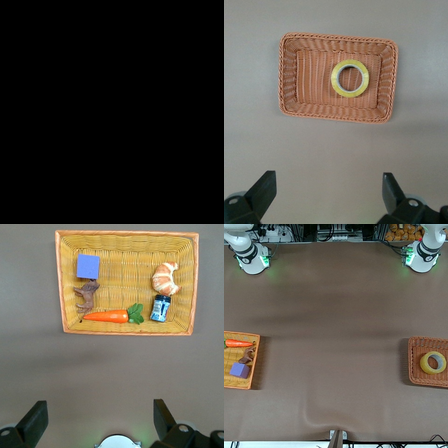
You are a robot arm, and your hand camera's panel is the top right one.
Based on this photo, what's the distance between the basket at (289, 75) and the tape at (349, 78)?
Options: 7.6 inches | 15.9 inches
7.6 inches
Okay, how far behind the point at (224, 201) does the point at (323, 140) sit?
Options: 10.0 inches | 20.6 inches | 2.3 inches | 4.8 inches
20.6 inches
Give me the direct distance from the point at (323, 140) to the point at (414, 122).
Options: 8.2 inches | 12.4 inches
12.4 inches
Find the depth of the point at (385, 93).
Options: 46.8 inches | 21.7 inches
21.7 inches
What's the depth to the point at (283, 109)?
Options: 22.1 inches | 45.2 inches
22.1 inches
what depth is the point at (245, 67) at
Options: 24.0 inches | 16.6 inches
24.0 inches
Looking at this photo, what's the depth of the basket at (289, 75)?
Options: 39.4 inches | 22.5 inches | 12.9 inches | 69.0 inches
22.5 inches
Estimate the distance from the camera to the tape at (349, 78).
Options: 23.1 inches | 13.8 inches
23.1 inches
